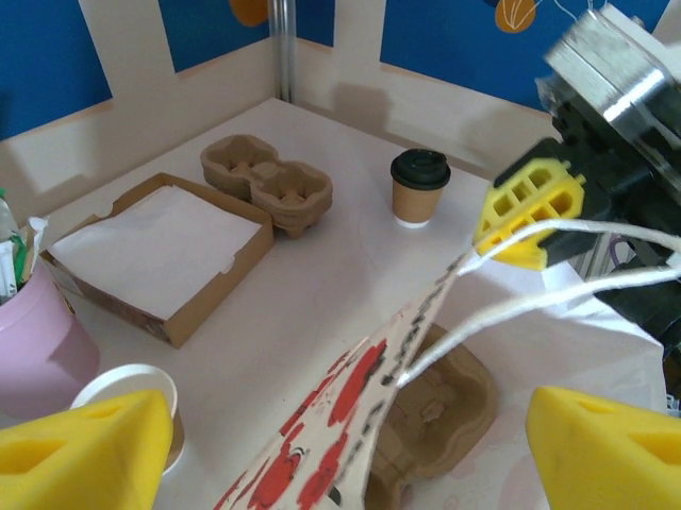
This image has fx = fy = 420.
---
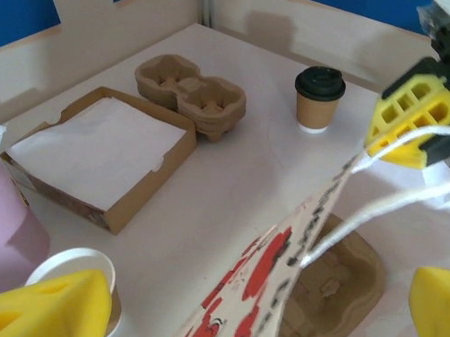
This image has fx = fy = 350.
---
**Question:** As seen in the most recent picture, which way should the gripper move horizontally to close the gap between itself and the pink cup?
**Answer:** left

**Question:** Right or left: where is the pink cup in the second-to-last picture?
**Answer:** left

